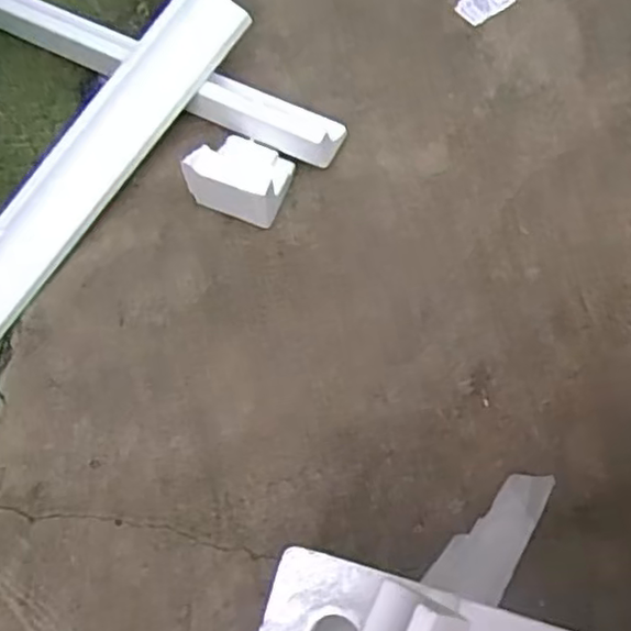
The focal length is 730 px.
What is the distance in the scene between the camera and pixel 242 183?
0.945 metres

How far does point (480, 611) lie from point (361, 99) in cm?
74.7

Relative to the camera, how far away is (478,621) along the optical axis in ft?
2.030

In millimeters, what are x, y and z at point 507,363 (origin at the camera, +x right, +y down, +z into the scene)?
(256, 64, 963)

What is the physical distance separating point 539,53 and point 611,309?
416 mm

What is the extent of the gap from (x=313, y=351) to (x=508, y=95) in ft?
1.614

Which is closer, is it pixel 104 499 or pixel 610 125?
pixel 104 499

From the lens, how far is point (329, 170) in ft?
3.409

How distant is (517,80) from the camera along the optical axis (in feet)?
3.575

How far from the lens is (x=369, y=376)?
0.958 metres

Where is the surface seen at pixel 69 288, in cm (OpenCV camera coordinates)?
(-33.7, -3.7, 100.1)

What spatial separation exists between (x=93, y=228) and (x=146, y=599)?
499 millimetres

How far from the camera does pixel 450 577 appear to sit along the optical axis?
737 mm

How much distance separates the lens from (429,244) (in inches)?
39.63

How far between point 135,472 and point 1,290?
0.313 m

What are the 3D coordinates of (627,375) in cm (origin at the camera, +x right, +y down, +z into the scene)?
(41.1, 7.9, 95.3)

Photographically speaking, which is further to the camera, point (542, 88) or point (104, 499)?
point (542, 88)

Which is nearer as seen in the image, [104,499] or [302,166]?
[104,499]

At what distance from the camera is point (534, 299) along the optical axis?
0.989m

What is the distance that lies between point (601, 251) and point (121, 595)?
0.776 m

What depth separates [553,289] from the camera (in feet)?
3.260
